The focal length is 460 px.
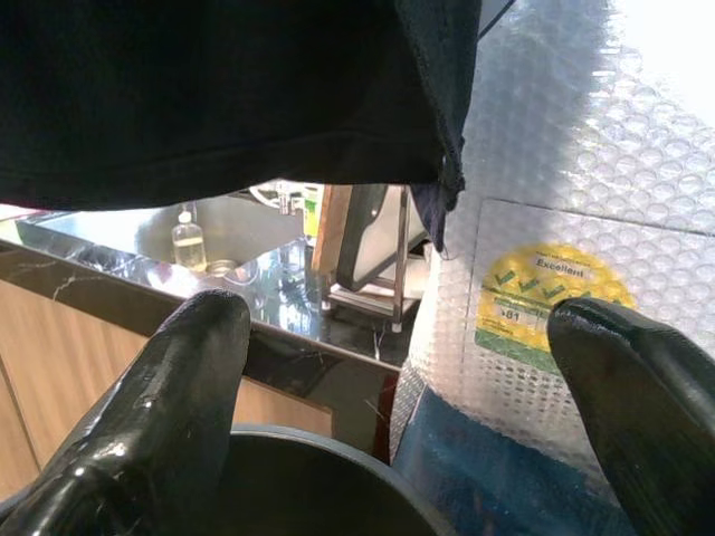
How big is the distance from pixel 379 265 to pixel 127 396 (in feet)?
1.56

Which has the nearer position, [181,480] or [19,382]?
[181,480]

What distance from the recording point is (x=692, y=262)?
203mm

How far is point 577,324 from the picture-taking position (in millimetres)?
90

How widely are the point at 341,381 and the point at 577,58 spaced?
43.3cm

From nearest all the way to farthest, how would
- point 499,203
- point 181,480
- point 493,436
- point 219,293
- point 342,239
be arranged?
point 181,480
point 219,293
point 499,203
point 493,436
point 342,239

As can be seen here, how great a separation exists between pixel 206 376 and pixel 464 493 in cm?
34.9

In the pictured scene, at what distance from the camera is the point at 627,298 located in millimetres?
226

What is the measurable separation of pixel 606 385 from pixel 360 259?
0.41 m

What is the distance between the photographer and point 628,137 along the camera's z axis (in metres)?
0.20

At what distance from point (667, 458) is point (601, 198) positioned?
176 mm

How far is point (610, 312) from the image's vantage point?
0.273ft

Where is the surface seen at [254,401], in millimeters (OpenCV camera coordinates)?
(-145, 190, 641)

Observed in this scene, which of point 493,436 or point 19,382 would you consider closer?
point 493,436

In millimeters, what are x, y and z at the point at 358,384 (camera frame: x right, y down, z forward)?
(3, 138, 533)

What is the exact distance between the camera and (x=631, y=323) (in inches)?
3.03

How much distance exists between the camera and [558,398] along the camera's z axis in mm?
276

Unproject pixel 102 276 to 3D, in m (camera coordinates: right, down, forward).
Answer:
(-0.426, 0.014, 0.755)

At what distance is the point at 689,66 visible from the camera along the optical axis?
0.577 feet

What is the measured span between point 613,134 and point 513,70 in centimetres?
5.5

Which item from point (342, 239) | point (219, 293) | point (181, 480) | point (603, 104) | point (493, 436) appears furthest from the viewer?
point (342, 239)

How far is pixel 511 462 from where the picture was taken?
0.33m
